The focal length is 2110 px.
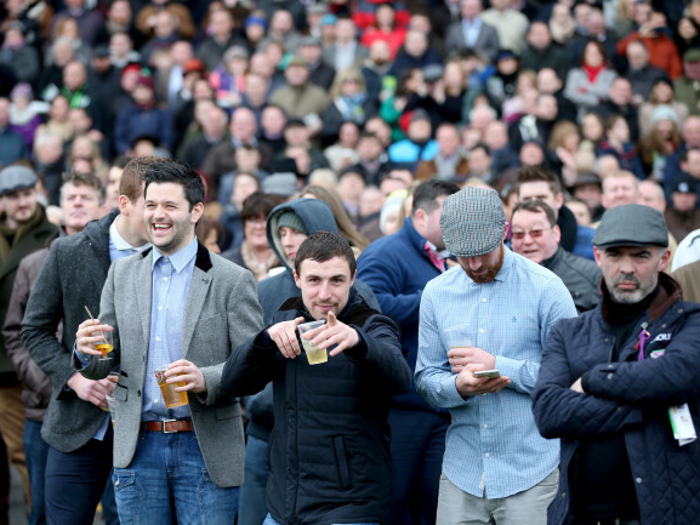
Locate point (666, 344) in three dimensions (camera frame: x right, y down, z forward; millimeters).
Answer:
(1247, 325, 8293)

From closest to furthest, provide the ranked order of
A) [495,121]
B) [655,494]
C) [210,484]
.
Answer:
[655,494], [210,484], [495,121]

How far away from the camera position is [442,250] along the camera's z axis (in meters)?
12.7

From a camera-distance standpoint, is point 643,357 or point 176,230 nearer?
point 643,357

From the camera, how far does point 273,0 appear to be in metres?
35.8

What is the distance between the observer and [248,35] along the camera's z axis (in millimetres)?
34380

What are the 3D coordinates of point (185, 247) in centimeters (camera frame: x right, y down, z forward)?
(-79, -7, 1011)

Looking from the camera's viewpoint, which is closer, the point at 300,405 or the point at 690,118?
the point at 300,405

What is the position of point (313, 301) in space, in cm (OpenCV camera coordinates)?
(-16, 17, 936)

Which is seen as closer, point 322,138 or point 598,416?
point 598,416

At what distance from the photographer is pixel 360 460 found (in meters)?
9.09

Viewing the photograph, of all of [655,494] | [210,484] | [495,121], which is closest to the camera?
[655,494]

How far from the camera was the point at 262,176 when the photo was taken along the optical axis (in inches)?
985

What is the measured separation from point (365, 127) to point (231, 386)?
755 inches

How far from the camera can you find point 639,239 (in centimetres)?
832

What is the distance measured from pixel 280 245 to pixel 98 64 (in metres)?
20.6

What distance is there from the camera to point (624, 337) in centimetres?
852

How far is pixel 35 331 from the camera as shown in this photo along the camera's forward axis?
11060 millimetres

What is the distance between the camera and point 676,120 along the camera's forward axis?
28.5 metres

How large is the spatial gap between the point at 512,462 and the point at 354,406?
93 cm

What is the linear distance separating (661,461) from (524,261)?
96.9 inches

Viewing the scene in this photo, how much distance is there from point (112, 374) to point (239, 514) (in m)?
1.76

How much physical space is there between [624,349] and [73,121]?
75.0 feet
